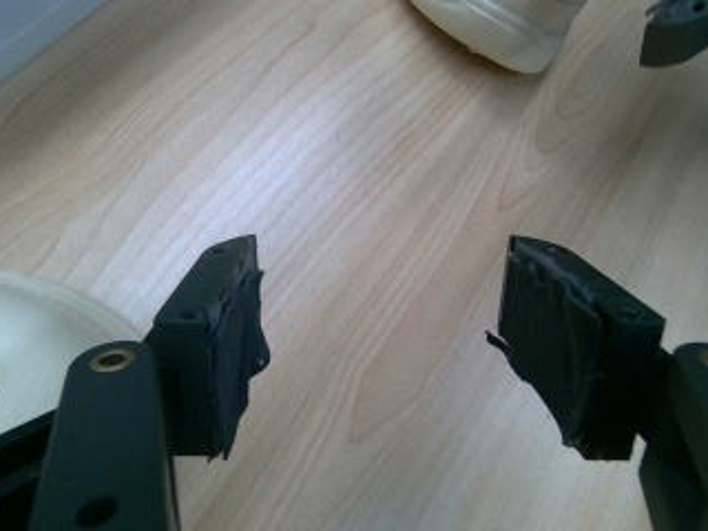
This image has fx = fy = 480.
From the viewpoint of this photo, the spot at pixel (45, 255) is 0.166 metres away.
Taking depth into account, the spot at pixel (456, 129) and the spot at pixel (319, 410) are 0.151 metres apart.
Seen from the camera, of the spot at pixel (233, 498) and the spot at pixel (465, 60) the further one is the spot at pixel (465, 60).
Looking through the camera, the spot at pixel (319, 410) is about 0.176 metres away.
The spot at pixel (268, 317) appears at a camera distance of 0.182 metres.
